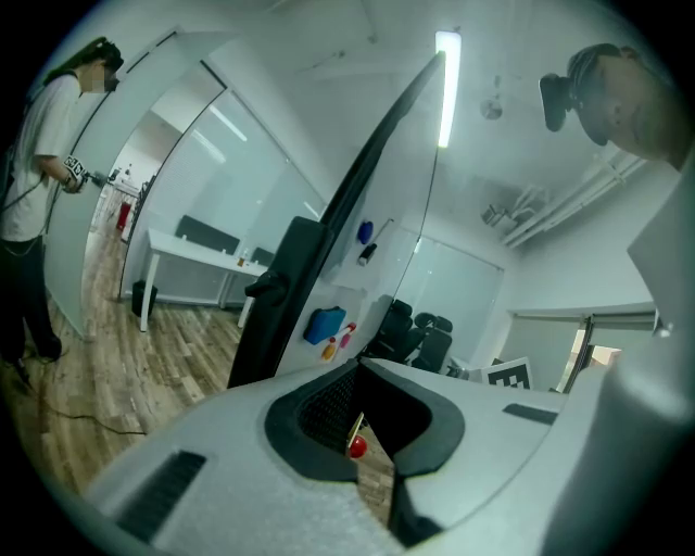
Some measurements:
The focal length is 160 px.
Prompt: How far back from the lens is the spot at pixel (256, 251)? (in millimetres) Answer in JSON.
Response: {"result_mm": 2279}

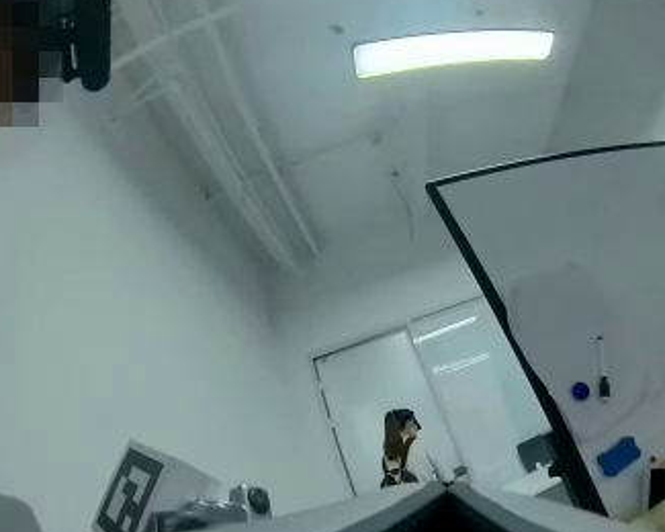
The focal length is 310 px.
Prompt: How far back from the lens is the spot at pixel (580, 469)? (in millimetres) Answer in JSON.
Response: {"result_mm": 282}

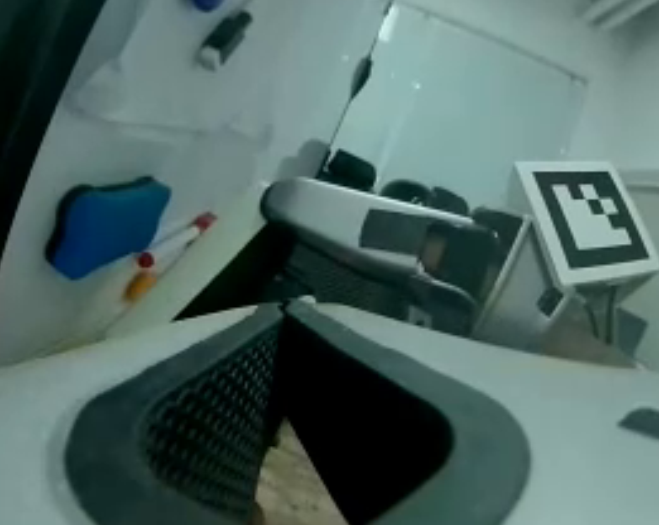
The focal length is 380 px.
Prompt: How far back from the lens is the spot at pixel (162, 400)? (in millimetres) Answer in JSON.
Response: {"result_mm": 73}

